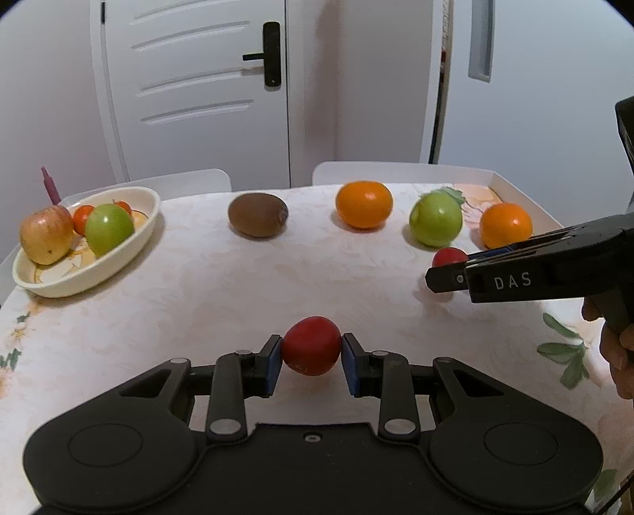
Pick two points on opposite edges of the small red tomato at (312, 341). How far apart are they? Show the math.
Real size: about 3.1 cm
Endpoints: (302, 373), (321, 316)
Apparent size = sqrt((321 - 302)^2 + (373 - 316)^2) = 60 px
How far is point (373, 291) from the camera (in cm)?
22.9
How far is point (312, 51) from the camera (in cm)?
89.7
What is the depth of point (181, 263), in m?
0.257
